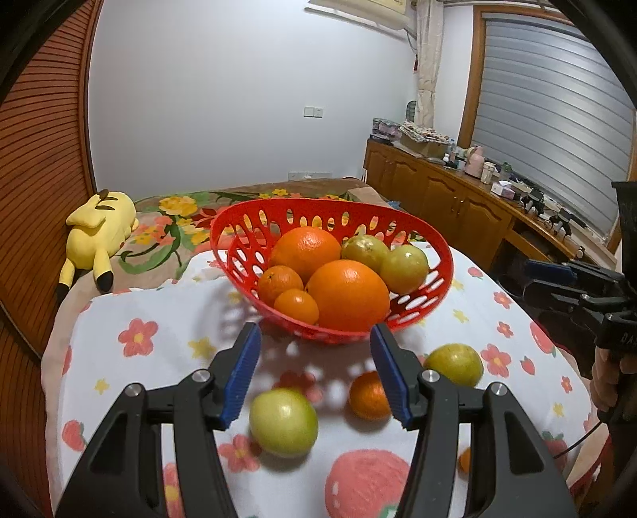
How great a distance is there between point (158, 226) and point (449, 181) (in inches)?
65.68

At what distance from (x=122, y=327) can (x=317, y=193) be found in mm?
1210

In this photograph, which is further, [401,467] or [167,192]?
[167,192]

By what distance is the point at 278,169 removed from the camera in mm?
1987

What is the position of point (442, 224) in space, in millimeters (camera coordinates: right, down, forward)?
(865, -272, 1519)

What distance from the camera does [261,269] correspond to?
0.946 feet

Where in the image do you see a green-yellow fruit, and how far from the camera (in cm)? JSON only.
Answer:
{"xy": [453, 364], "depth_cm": 17.9}

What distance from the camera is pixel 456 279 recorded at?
37.3 centimetres

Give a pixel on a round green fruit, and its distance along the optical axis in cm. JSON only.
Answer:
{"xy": [283, 422], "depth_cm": 13.7}

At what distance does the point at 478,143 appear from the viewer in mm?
1476

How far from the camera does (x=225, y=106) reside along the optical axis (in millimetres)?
1484

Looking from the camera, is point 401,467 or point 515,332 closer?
point 401,467

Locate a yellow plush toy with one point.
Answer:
(97, 230)

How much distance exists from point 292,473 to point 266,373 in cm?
10.0

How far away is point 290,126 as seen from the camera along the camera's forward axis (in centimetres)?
178.0

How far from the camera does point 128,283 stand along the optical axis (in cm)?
58.1

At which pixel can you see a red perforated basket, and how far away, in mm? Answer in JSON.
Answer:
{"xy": [239, 255], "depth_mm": 262}

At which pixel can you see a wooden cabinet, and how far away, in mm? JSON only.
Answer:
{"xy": [458, 199], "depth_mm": 1352}

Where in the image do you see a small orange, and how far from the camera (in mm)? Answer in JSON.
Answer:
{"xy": [368, 396], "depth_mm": 170}

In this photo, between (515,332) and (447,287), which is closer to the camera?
(447,287)

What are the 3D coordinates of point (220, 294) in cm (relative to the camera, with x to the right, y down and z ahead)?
(-12.0, 3.7, 28.6)

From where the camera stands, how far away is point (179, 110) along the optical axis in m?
1.339

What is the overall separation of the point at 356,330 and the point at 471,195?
1459 millimetres
